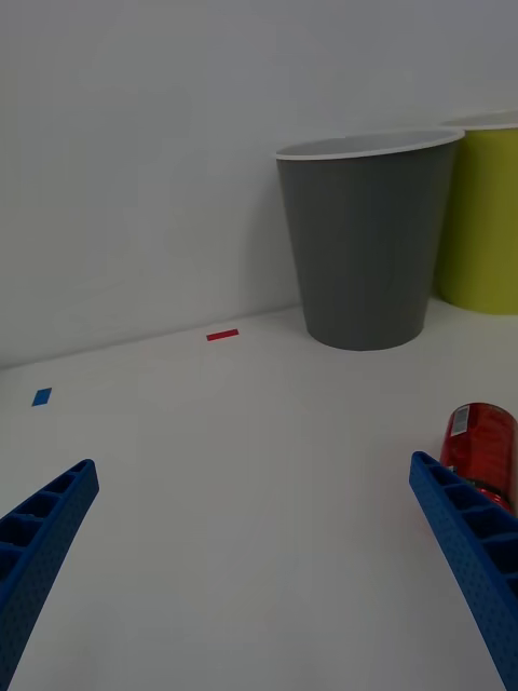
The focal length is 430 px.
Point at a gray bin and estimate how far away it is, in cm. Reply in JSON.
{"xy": [366, 233], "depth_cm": 44.1}
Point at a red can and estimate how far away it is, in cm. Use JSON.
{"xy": [480, 445], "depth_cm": 30.2}
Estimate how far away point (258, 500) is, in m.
0.34
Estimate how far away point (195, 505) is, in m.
0.35
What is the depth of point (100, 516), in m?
0.35
